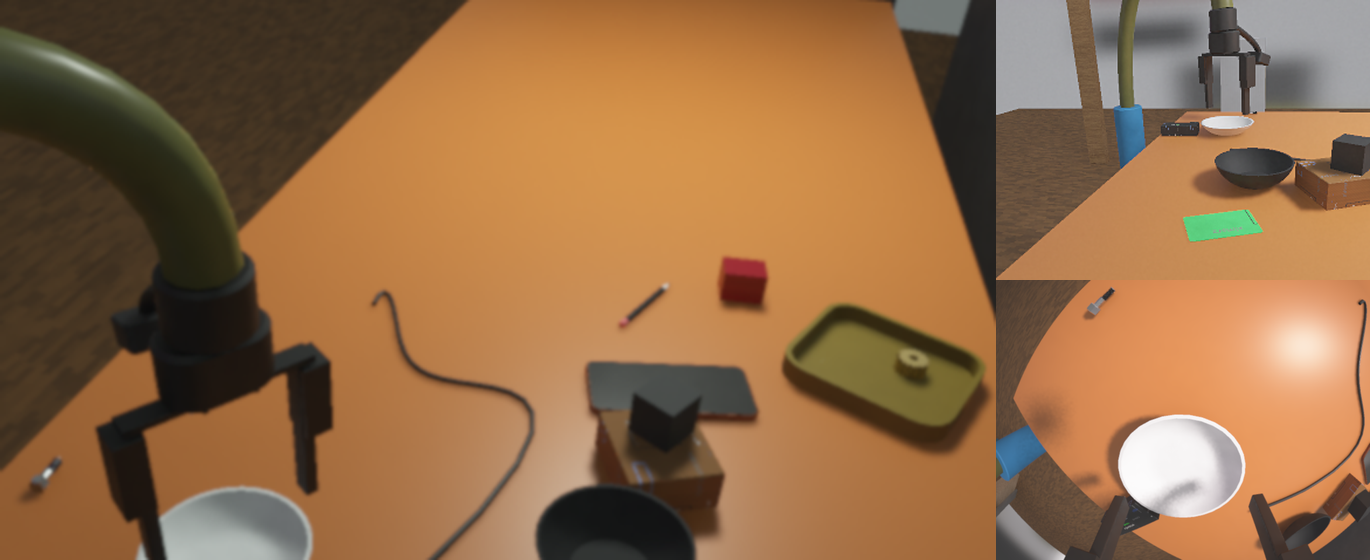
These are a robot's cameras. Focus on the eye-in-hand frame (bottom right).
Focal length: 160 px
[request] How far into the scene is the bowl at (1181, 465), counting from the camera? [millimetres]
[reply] It's roughly 167 millimetres from the lens.
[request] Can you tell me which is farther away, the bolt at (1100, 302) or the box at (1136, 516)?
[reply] My answer is the box.
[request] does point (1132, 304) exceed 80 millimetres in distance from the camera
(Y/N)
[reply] Y.
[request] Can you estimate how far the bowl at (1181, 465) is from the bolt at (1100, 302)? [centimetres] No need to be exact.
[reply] Roughly 19 centimetres.
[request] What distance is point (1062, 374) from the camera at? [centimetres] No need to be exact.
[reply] 14 centimetres.
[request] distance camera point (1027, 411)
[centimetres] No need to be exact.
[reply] I'd estimate 16 centimetres.
